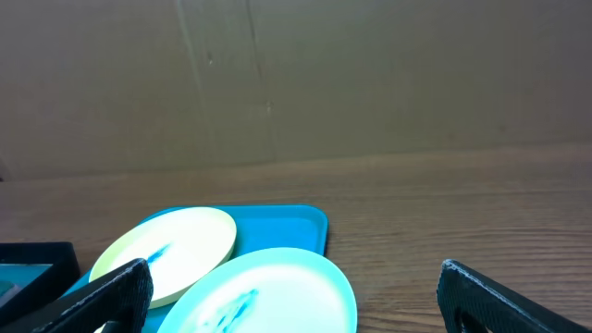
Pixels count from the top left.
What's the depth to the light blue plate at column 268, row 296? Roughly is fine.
It's roughly 31 centimeters from the lens.
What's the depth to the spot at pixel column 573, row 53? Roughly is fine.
It's roughly 48 centimeters from the lens.
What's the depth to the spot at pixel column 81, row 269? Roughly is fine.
It's roughly 41 centimeters from the lens.
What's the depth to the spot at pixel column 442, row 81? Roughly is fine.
It's roughly 53 centimeters from the lens.
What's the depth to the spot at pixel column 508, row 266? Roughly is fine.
It's roughly 31 centimeters from the lens.
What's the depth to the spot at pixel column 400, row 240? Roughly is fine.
It's roughly 37 centimeters from the lens.
